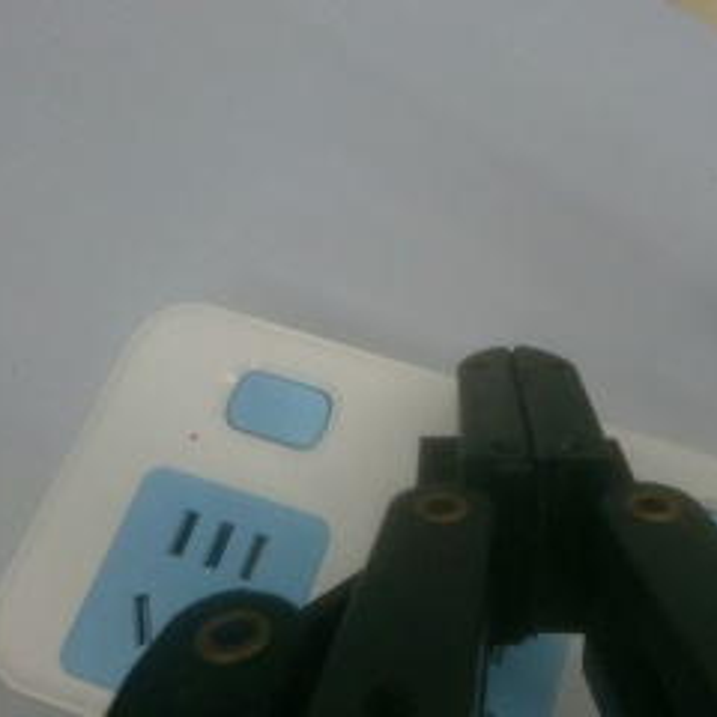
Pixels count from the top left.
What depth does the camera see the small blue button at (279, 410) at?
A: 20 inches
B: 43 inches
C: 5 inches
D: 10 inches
C

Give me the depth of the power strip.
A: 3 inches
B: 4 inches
B

